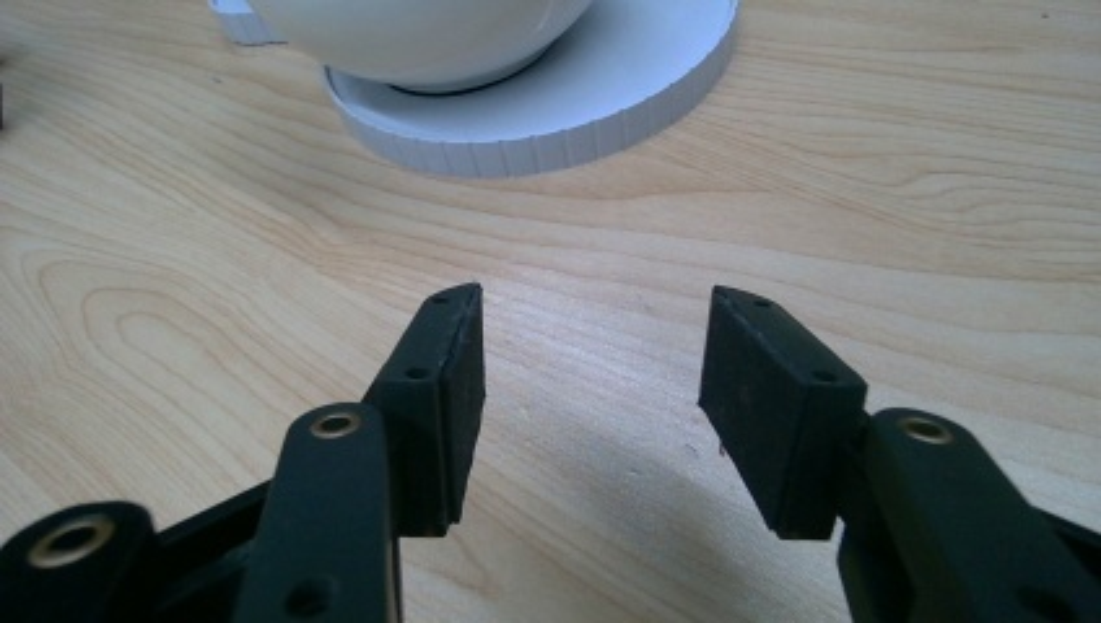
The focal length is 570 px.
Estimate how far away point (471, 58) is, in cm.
17.1
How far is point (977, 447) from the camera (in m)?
0.065
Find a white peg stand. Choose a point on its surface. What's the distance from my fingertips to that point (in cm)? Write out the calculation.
Where the fingertips would meet: at (593, 354), depth ≈ 11.2 cm
White peg stand: at (632, 66), depth ≈ 19.4 cm
Forward = object depth − fingertip depth = 19.4 − 11.2 = 8.2 cm
Right of the fingertips ≈ 2.0 cm
Down from the fingertips ≈ -9.3 cm
Total distance = √(forward² + right² + down²) = √(8.2² + 2.0² + (-9.3)²) = 12.6 cm
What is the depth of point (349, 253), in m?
0.184
